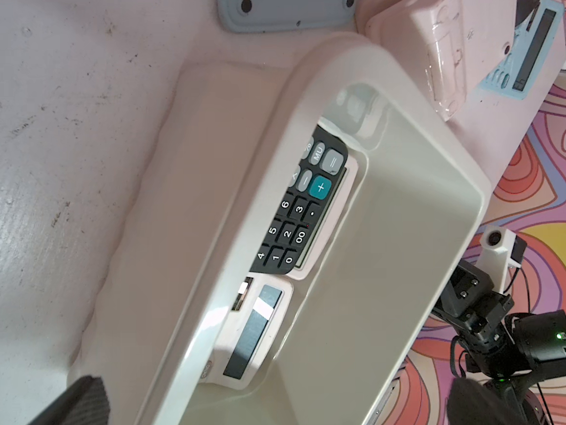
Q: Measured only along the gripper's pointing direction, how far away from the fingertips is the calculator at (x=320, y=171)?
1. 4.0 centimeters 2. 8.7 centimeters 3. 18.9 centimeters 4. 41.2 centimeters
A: 3
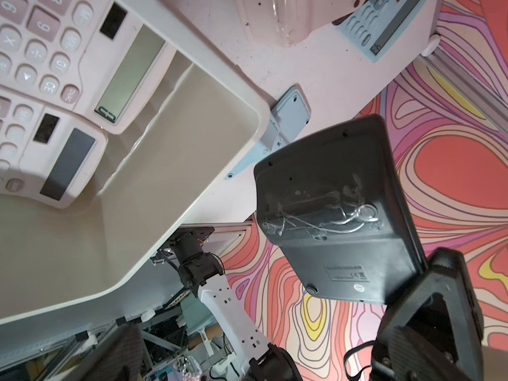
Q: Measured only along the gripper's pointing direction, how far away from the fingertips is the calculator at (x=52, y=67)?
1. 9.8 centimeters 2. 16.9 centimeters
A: 2
